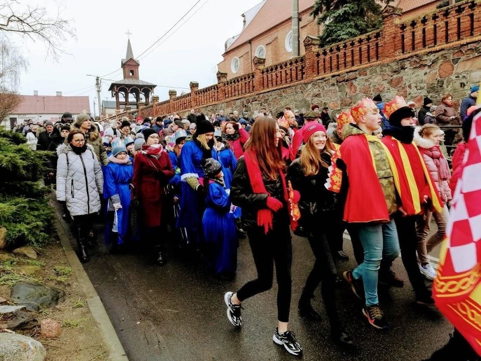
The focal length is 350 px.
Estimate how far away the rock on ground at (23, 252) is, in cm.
492.6
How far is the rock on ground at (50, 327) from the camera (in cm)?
315.4
